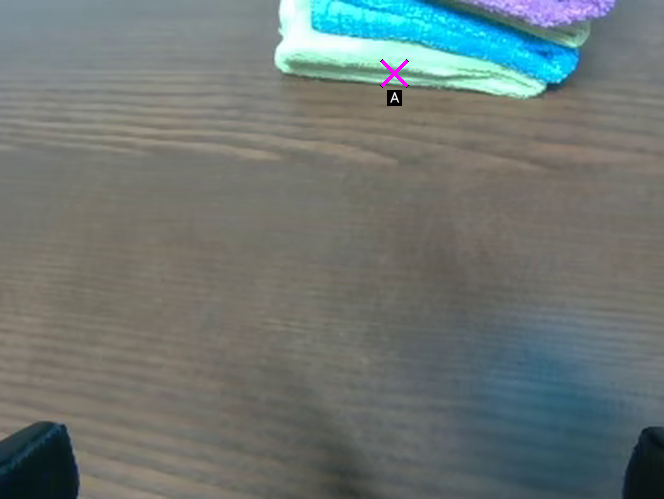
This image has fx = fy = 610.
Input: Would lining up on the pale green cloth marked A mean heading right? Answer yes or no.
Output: Yes.
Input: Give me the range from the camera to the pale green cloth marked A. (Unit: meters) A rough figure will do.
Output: Approximately 0.34 meters.
